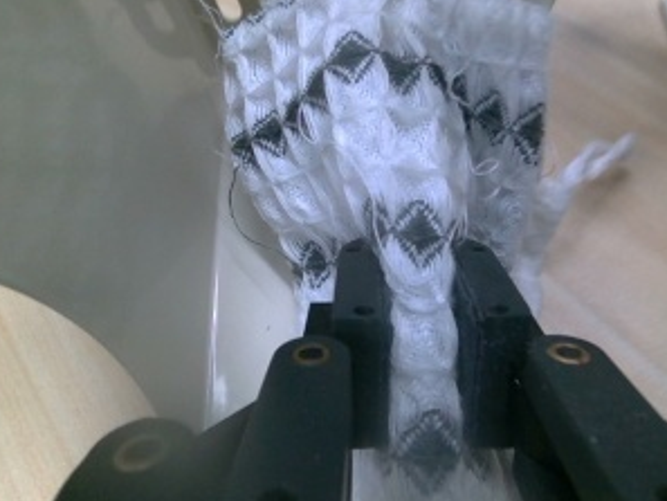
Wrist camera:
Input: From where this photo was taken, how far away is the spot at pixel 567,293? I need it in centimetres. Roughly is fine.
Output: Approximately 12 centimetres.
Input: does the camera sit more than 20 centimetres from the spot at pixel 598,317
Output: No.
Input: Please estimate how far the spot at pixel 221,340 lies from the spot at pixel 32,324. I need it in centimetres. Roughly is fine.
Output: Approximately 6 centimetres.
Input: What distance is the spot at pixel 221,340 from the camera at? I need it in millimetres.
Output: Approximately 138 millimetres.
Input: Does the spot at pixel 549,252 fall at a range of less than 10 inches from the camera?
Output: Yes.
